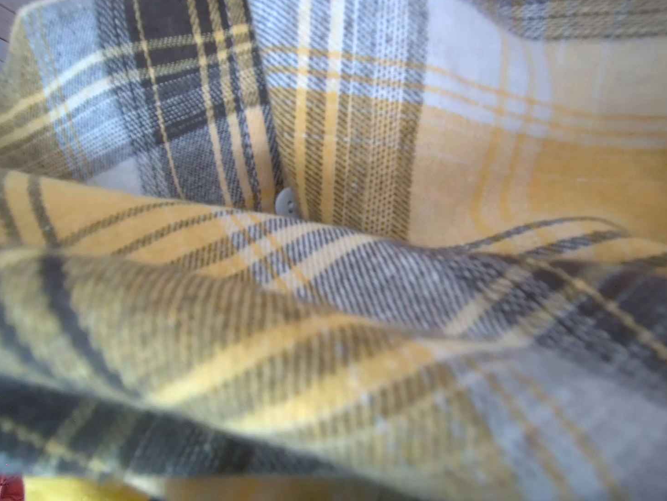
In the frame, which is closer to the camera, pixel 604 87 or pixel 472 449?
pixel 472 449

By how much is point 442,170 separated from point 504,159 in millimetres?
17

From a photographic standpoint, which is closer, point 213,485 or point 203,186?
point 213,485

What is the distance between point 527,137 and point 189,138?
92 mm

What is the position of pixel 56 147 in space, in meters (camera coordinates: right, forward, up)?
(-0.075, 0.081, 0.026)

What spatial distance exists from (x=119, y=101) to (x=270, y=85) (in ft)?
0.131

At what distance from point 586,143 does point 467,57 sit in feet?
0.133

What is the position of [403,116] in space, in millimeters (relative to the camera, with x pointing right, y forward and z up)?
(17, 77, 31)

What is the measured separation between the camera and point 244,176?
0.088 metres

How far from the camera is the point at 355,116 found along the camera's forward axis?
77mm

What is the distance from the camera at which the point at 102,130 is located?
0.080 meters

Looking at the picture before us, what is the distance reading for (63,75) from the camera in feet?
0.256

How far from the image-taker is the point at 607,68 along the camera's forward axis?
81 millimetres

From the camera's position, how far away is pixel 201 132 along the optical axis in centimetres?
8.4

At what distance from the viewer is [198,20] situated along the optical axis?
0.079 meters

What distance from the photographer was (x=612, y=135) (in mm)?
85

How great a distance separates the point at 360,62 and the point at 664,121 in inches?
3.12

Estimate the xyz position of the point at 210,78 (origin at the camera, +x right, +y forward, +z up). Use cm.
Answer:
(-3.3, 8.2, 4.3)

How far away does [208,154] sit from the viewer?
0.085 meters

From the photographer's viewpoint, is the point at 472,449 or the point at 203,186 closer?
the point at 472,449

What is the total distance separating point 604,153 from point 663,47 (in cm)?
2.4
